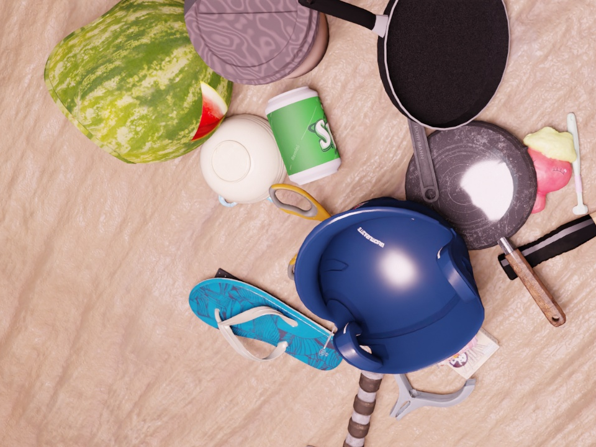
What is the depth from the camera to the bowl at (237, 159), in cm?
92.5
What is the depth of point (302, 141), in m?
0.857
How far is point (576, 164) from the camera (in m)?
0.856
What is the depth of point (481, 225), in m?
0.842
